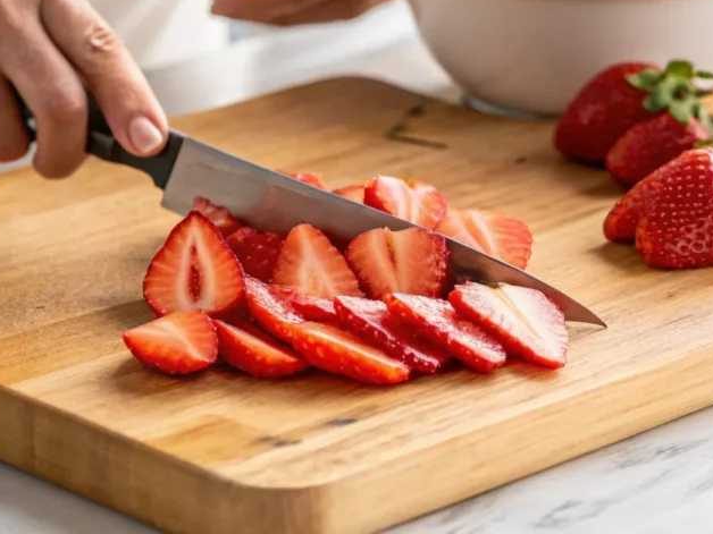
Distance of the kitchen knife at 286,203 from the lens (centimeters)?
84.4
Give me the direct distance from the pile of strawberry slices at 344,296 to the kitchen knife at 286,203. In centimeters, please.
5.7
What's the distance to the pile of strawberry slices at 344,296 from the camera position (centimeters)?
79.8
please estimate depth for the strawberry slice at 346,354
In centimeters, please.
76.3
